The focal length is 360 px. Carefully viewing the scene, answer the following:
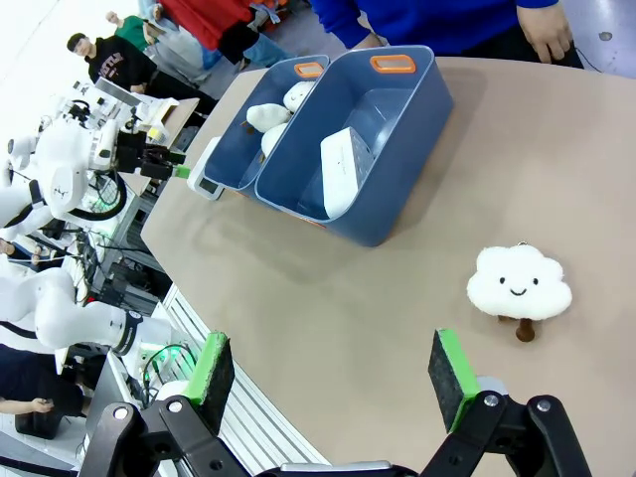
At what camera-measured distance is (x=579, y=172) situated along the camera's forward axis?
12.59 inches

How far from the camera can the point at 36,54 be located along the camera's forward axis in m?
2.895

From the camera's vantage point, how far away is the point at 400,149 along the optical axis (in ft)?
1.321

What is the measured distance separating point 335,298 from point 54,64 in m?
4.747

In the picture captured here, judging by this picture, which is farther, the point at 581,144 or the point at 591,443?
the point at 581,144

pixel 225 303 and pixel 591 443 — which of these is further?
pixel 225 303

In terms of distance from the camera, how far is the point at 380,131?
52.6 centimetres

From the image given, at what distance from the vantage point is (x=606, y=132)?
1.012ft

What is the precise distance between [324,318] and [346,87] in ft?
1.219

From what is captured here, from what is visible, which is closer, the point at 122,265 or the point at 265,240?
the point at 265,240

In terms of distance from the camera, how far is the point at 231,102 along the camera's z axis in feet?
3.176

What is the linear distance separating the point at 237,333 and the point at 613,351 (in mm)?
514

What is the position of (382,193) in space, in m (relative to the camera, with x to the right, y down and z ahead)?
(0.073, -0.061, 0.409)

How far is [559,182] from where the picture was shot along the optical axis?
0.333 meters

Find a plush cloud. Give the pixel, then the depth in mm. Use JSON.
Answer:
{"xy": [519, 283], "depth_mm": 288}

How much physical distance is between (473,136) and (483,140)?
16 mm

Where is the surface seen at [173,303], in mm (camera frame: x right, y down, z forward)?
(-433, 172, 1005)

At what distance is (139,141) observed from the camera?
0.653 meters
